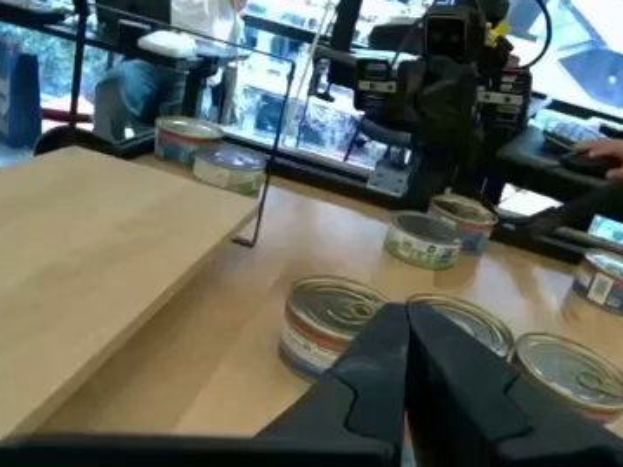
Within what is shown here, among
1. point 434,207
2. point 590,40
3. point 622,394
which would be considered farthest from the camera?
point 590,40

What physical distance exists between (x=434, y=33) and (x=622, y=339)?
355 mm

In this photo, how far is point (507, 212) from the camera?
72.4 cm

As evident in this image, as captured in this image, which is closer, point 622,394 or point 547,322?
point 622,394

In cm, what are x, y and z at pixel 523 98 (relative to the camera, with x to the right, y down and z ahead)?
(21.1, -13.5, 54.3)

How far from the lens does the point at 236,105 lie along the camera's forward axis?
2.693 m

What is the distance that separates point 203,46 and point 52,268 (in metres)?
1.974

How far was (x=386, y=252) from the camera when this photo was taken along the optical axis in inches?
22.73

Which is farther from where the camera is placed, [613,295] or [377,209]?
[377,209]

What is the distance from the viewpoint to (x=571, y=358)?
376 mm

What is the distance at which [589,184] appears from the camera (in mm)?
878

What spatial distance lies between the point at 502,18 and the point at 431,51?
84 mm

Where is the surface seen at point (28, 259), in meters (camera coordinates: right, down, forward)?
(-0.165, 0.015, 0.342)

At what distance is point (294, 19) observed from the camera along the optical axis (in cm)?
261.7

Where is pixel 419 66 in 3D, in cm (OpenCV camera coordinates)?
(11.0, -16.9, 56.2)

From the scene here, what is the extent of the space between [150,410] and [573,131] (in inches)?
41.76

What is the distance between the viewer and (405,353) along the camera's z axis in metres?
0.080

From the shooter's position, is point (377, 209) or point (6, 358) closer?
point (6, 358)

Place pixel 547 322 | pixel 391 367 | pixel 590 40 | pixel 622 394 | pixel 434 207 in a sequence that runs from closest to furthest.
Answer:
1. pixel 391 367
2. pixel 622 394
3. pixel 547 322
4. pixel 434 207
5. pixel 590 40

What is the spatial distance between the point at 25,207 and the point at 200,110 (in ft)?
6.744

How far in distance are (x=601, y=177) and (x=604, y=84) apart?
2.008m

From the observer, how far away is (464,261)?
60.6 centimetres

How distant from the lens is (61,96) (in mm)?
2871
